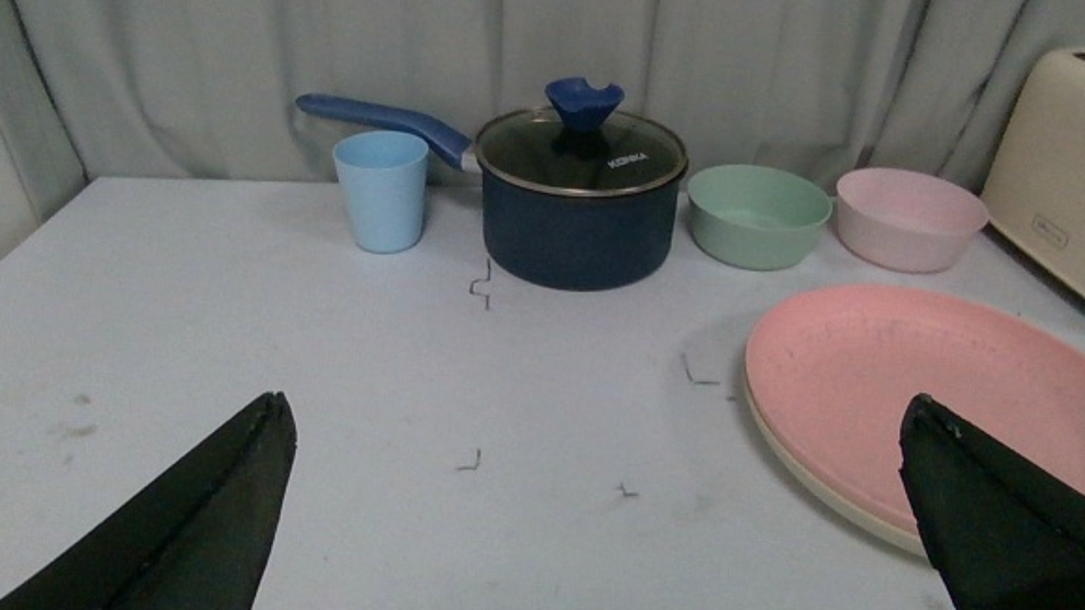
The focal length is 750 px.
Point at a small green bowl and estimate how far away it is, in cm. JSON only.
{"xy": [741, 232], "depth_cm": 59.1}
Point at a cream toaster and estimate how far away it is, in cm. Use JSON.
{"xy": [1048, 189], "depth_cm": 59.9}
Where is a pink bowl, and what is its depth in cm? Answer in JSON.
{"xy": [915, 236], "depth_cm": 59.2}
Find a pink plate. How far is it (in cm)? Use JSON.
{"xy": [840, 358], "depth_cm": 50.3}
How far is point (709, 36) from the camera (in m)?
0.618
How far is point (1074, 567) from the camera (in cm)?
7.3
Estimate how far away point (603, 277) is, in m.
0.575
